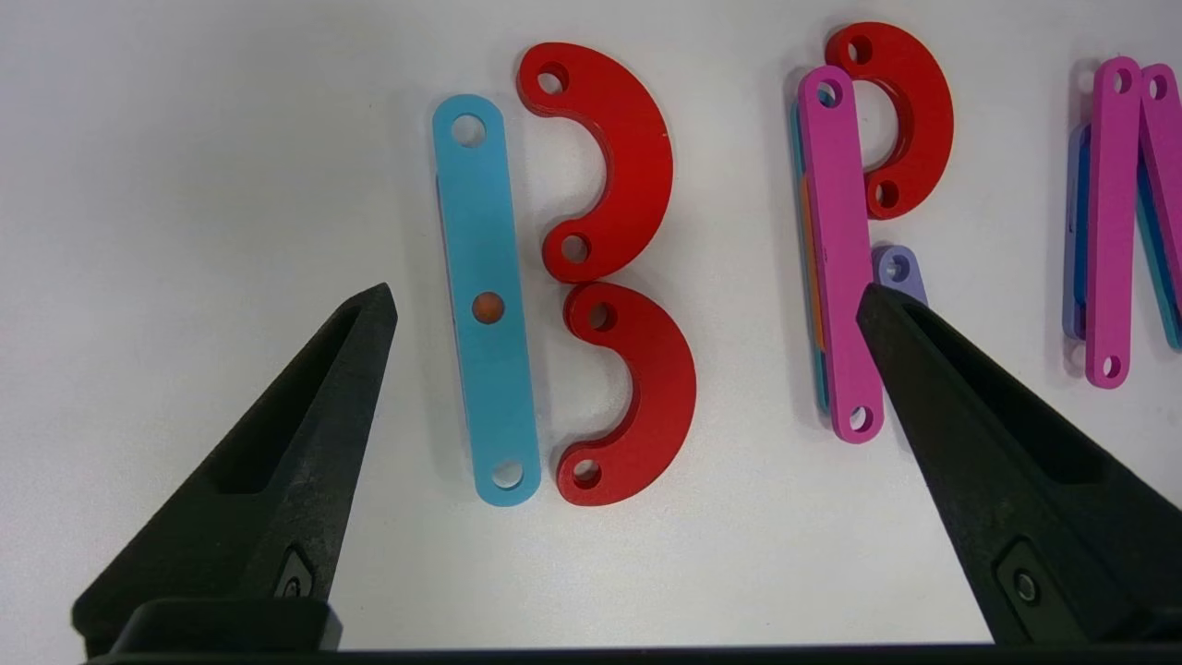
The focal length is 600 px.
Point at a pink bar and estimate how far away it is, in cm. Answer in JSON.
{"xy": [826, 121], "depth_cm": 19.9}
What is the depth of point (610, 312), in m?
0.190
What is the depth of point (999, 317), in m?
0.239
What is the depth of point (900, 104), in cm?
21.5
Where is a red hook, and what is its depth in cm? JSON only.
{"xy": [601, 98], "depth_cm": 18.2}
